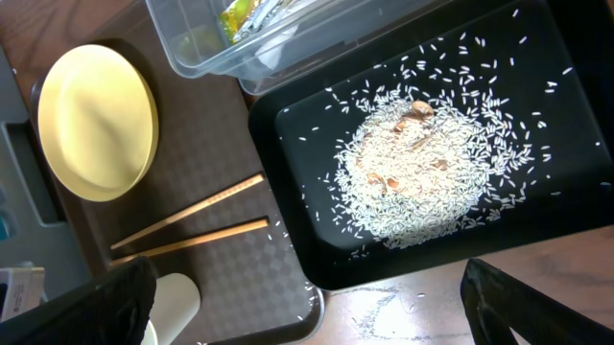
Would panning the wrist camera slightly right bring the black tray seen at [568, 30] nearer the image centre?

yes

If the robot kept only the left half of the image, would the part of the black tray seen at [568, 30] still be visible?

no

